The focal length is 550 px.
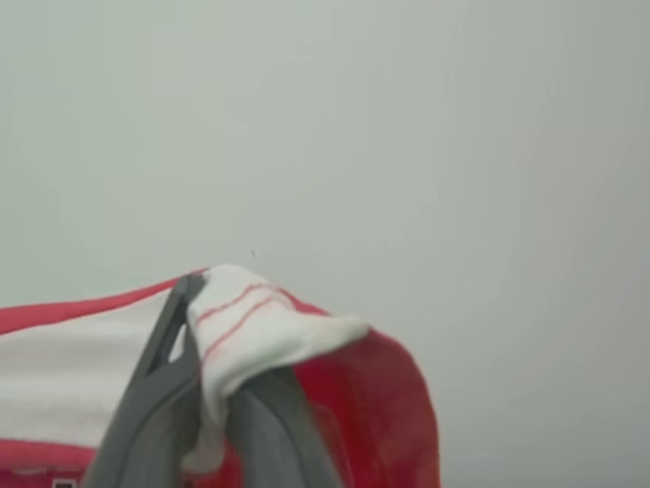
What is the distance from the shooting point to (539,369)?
26.60 inches

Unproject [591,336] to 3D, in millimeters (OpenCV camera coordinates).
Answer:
(285, 99, 664)

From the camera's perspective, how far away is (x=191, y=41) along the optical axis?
0.57m

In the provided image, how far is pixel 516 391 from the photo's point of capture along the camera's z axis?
68.2cm

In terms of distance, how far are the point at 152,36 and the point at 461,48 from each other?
1.077ft

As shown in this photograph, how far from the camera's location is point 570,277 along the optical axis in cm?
65.1

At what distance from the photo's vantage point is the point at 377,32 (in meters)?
0.58

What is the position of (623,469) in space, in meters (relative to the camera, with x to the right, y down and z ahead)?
(0.329, 0.251, 0.692)

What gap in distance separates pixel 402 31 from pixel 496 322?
0.34m

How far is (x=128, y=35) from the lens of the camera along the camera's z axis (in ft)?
1.89

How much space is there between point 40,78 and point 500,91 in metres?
0.51

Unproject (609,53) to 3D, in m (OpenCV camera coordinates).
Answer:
(0.281, -0.191, 0.593)

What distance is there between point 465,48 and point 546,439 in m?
0.45

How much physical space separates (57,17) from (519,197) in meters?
0.55

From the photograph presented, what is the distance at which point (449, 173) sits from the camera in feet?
2.02

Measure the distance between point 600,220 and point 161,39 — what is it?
1.663 feet

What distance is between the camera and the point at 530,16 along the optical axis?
1.923ft

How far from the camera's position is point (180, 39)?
57.5cm
